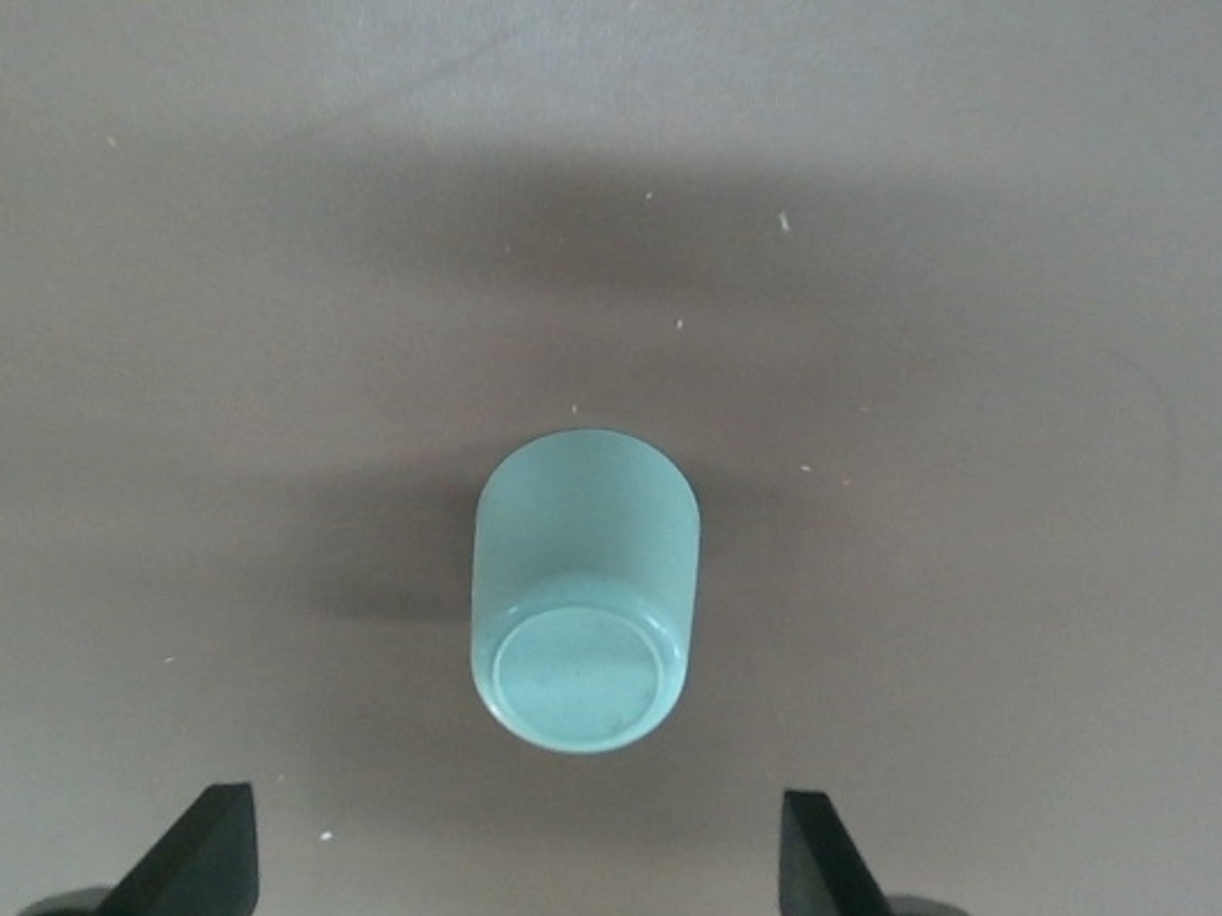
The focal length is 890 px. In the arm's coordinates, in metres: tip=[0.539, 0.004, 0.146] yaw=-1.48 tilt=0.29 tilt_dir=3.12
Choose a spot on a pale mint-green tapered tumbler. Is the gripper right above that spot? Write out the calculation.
Pale mint-green tapered tumbler: at (587, 516)
Where the gripper would land: (547, 630)
Error right in the image ≈ 0.009 m
Error up in the image ≈ 0.015 m
Image right, in the arm's axes = (cos(yaw), sin(yaw)) = (cos(-1.48), sin(-1.48)) = (0.091, -0.996)
Image up, in the arm's axes = (-sin(yaw), cos(yaw)) = (0.996, 0.091)
Move = error right * image right + error up * image up = 0.009 * (0.091, -0.996) + 0.015 * (0.996, 0.091) = (0.016, -0.008) m
New position = tip + move = (0.539, 0.004) + (0.016, -0.008) = (0.555, -0.004) m
Length of the move = sqrt(0.016^2 + (-0.008)^2) = 0.018 m
Lined up (within 0.02 m)? 0.018 < 0.02, so yes
